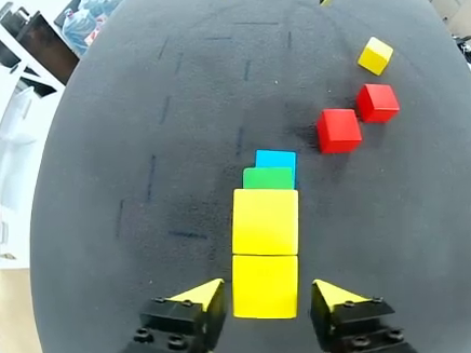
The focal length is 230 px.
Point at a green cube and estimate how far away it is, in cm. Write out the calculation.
Location: (255, 176)
Edges: (243, 178), (292, 178)
Size in the image = 292 - 243 = 49 px
Real size ~ 3.0 cm
Distance from the camera = focal length * real size / size in the image = 230 * 3.0 / 49 = 14.1 cm
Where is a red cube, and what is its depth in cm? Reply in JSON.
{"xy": [339, 135], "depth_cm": 17.8}
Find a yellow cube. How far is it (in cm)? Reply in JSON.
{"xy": [265, 281], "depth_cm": 10.5}
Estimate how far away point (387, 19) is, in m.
0.251
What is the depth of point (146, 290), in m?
0.182
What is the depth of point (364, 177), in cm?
20.3
